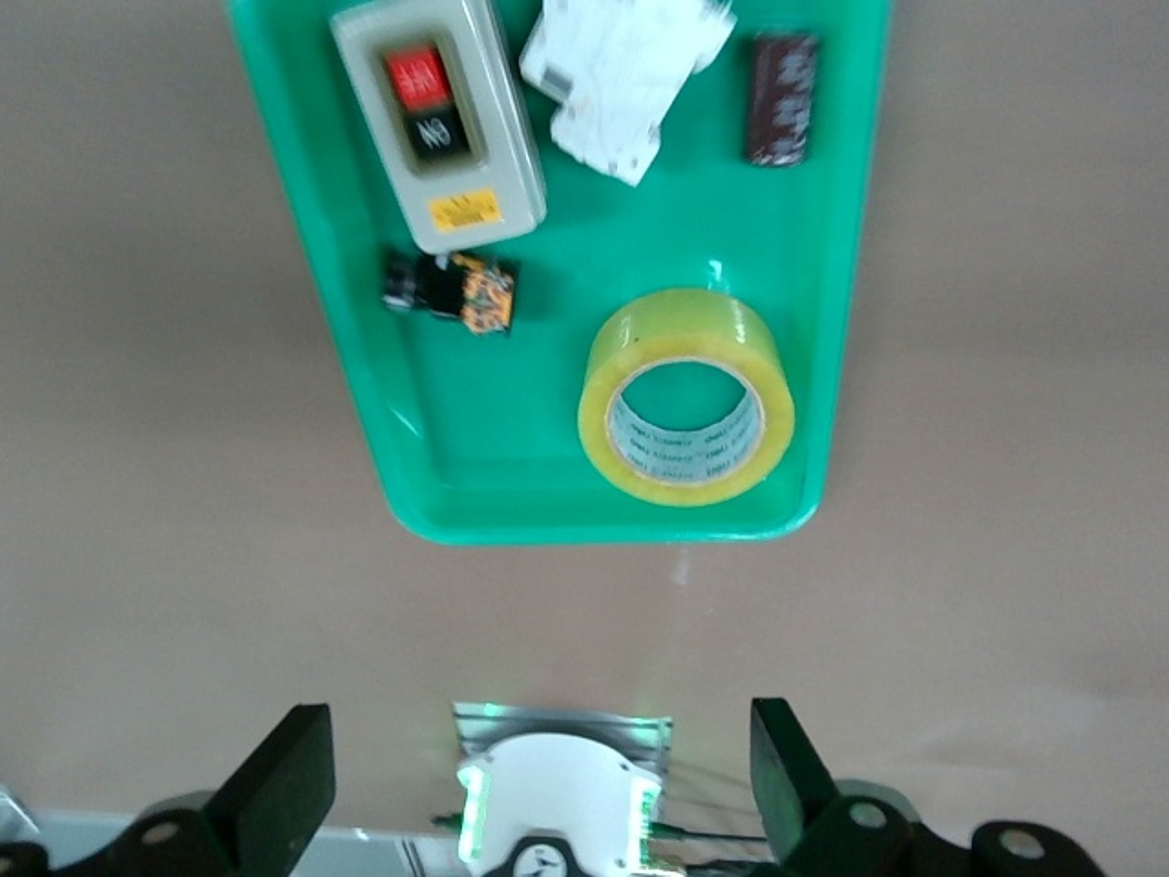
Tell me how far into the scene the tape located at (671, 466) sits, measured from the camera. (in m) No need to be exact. About 0.40 m
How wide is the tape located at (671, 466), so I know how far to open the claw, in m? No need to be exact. About 0.10 m
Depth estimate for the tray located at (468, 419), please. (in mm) About 434 mm
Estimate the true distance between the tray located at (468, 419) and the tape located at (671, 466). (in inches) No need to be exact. About 5 in
